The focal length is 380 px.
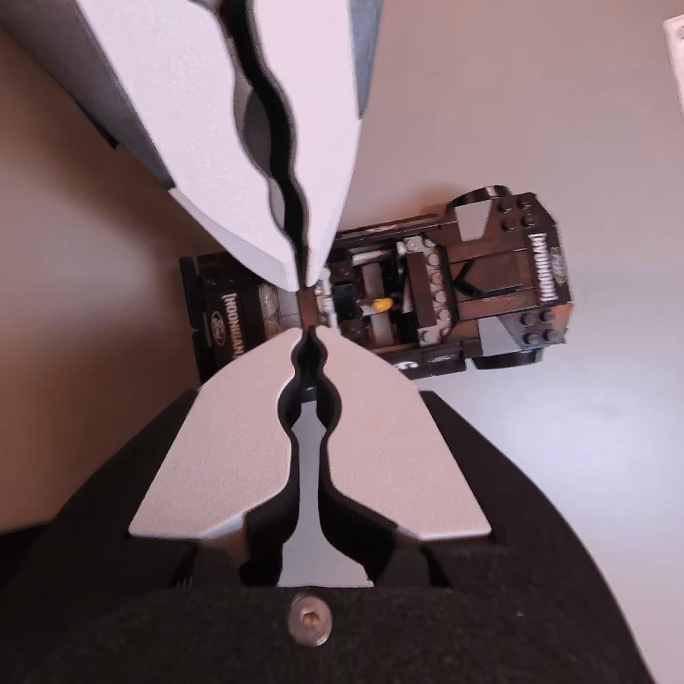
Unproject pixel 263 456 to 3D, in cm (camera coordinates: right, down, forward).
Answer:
(-1.7, 2.4, 7.6)

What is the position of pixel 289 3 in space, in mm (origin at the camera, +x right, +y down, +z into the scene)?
(-14, -83, 95)

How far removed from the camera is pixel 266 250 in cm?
12.2

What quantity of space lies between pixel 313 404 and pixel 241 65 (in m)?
0.135

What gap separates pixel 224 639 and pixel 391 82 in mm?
230

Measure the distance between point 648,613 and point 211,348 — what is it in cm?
24.2

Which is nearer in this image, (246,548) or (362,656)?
(362,656)

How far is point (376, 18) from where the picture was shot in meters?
0.106

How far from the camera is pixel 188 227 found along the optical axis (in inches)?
7.36

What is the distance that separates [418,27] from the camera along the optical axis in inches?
7.87

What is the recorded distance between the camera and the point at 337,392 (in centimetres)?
9.6

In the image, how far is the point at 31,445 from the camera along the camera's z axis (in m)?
0.175

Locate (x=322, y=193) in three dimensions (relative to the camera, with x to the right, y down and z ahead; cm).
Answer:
(-0.7, -4.7, 12.2)

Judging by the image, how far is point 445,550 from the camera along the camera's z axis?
0.204ft

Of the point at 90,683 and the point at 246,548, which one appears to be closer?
the point at 90,683

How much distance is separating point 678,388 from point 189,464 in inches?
9.00

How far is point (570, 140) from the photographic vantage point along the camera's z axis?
0.661 feet

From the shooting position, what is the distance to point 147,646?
4.4 centimetres

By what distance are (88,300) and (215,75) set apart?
139 millimetres

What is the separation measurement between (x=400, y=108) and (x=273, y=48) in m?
0.118

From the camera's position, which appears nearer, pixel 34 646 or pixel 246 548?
pixel 34 646
